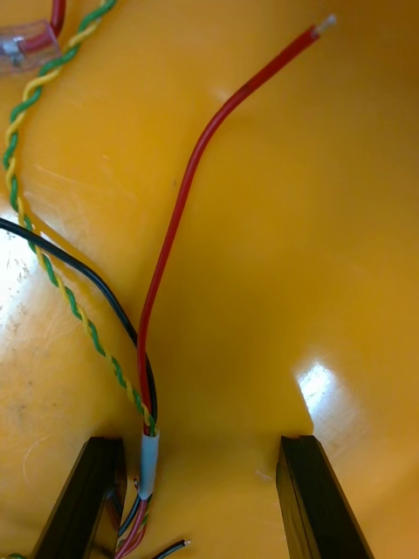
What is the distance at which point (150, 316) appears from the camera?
83 mm

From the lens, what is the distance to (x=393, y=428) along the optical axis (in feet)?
0.33

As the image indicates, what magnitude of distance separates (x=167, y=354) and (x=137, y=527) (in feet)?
0.21

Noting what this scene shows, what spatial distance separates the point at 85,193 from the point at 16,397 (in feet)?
0.19

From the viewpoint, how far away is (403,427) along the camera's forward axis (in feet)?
0.33

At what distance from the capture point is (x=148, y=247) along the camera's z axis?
0.250 ft

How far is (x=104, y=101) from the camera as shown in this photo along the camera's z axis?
0.213ft

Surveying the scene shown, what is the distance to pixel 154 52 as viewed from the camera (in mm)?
62

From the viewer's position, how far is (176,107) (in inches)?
2.60

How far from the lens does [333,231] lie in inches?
3.03

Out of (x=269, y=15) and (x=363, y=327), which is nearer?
(x=269, y=15)

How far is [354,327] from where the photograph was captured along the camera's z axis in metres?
0.09

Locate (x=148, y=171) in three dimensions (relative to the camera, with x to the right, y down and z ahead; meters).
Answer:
(-0.011, -0.022, 0.070)

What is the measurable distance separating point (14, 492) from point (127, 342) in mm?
65

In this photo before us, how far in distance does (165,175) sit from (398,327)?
0.226ft

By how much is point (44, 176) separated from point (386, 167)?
2.80 inches

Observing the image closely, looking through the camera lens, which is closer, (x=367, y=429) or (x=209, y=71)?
(x=209, y=71)

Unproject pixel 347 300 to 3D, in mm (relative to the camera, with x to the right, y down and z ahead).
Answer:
(35, 5, 84)

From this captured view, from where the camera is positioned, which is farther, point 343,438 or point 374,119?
point 343,438

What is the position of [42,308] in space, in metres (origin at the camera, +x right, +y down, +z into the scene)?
(-0.038, 0.007, 0.081)
